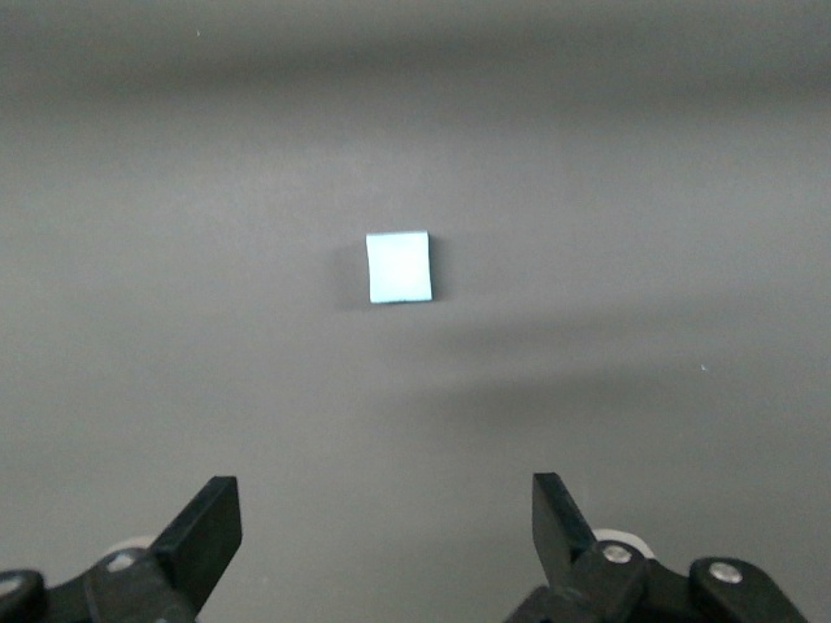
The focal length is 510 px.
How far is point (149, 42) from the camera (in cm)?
49.2
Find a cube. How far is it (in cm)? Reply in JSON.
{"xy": [399, 268], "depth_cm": 46.7}
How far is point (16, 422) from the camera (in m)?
0.554
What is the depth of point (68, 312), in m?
0.535
